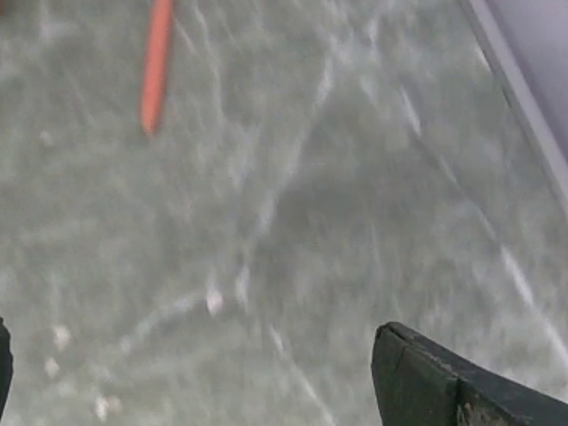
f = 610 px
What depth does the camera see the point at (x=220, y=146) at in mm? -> around 345 millimetres
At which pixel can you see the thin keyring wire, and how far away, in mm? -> not in this picture
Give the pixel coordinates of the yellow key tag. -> no yellow key tag in this image
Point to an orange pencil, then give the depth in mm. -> (x=157, y=38), 365 millimetres
